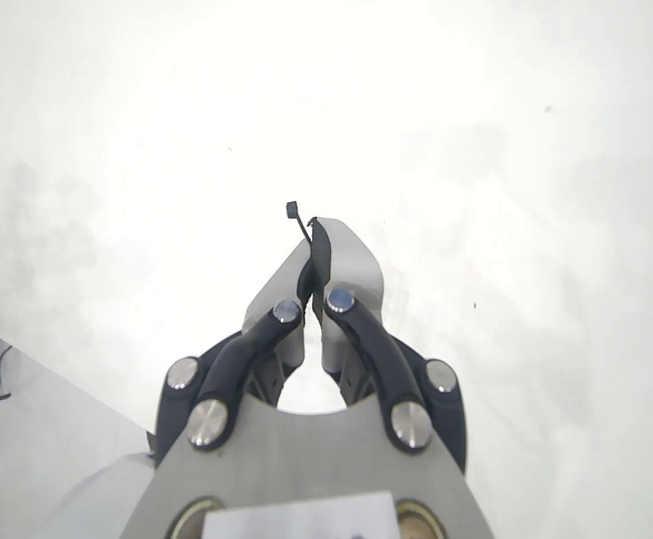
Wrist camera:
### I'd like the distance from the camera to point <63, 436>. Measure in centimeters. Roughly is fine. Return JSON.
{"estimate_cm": 178}

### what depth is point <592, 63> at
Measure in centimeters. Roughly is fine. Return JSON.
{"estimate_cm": 15}

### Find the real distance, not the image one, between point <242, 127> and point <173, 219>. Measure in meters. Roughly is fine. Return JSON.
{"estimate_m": 0.12}

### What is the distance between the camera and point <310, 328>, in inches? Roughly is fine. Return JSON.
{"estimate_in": 10}

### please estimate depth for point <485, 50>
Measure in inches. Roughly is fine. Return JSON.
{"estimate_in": 6}

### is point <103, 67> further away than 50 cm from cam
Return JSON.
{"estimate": false}

